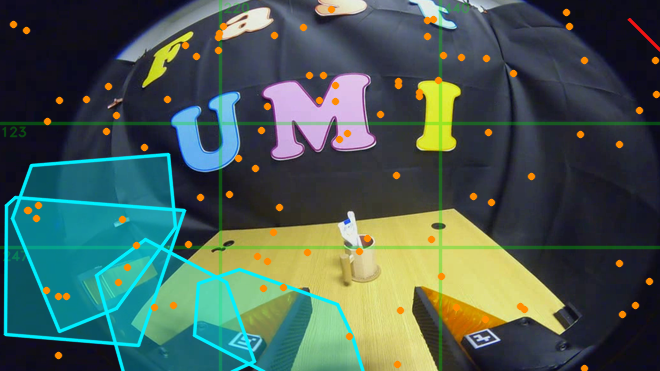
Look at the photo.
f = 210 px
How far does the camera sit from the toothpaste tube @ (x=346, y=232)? 17.7 in
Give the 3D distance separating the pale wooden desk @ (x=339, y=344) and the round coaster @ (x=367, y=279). 8.4 in
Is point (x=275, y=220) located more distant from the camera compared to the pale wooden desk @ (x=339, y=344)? yes
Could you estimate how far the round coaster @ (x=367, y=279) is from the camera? 17.8 in
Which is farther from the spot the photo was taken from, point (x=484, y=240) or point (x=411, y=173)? point (x=411, y=173)
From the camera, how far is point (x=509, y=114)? 22.3 in
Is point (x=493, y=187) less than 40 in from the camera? yes
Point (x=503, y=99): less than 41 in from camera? yes
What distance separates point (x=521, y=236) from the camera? 21.0 in
